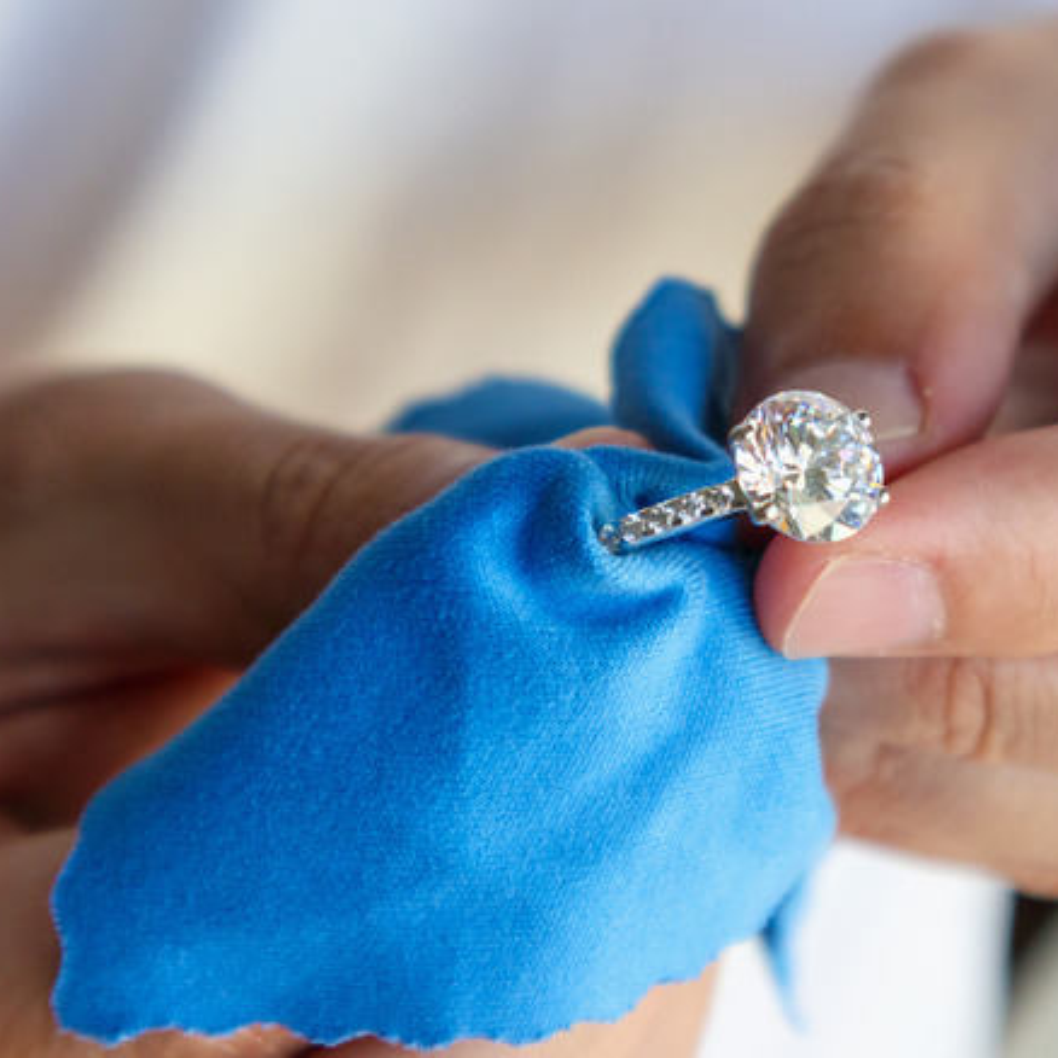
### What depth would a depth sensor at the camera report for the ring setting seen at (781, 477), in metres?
About 0.150 m

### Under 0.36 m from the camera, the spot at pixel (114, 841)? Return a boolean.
True

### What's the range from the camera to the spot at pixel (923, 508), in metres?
About 0.162 m

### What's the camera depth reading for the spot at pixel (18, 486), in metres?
About 0.183 m

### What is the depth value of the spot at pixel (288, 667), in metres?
About 0.149 m

